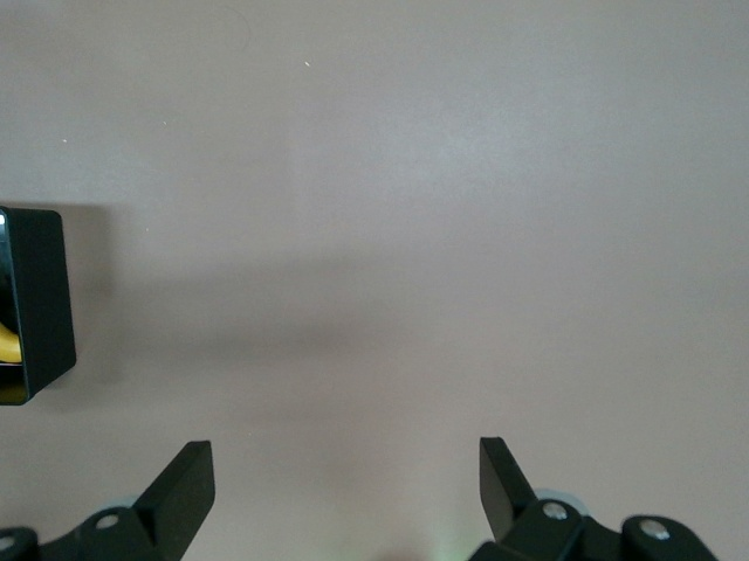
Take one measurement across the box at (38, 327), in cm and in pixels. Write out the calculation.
Actual span ≈ 22.5 cm
Endpoints: (38, 209), (38, 392)
Apparent span = 392 − 209 = 183 px
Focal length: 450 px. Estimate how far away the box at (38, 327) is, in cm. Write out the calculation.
Depth = focal length × actual span / apparent span = 450 × 22.5 / 183 = 55.3 cm
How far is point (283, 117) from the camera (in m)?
0.574
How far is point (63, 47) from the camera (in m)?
0.564
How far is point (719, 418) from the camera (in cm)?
63.7
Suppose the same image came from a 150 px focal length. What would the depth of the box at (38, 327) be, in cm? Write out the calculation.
Depth = focal length × actual span / apparent span = 150 × 22.5 / 183 = 18.4 cm
